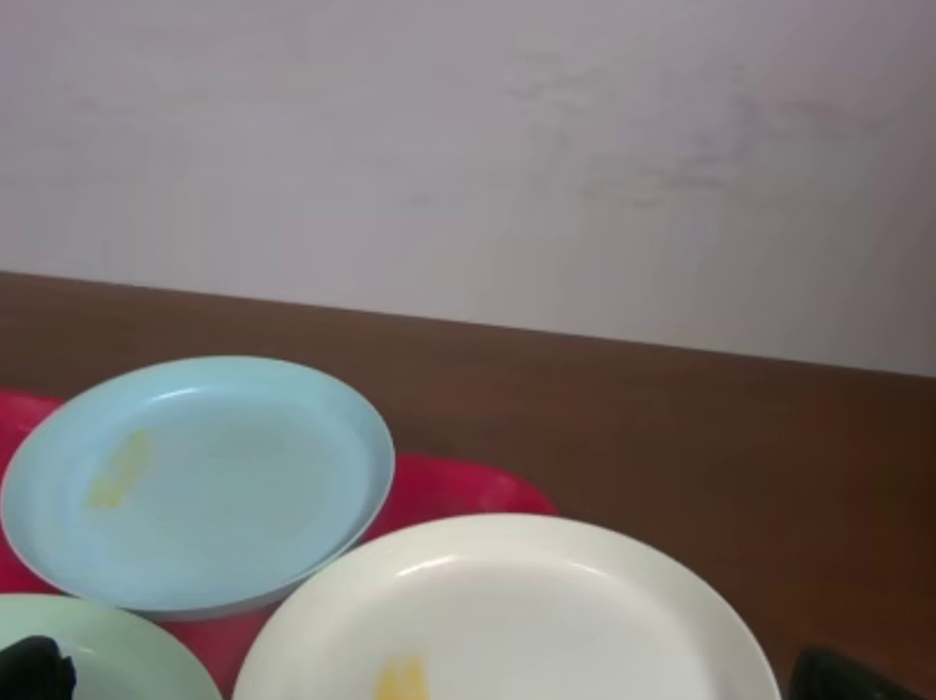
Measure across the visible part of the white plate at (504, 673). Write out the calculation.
Real size: about 18.5 cm
Edge pixels: (243, 668), (768, 668)
Size in pixels = 768 - 243 = 525 px
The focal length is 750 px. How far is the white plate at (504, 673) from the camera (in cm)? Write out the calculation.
Depth = focal length * real size / size in pixels = 750 * 18.5 / 525 = 26.4 cm
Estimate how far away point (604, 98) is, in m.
0.535
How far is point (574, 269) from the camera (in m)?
0.597
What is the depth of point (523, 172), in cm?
56.6
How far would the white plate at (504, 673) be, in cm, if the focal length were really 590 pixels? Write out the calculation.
Depth = focal length * real size / size in pixels = 590 * 18.5 / 525 = 20.8 cm
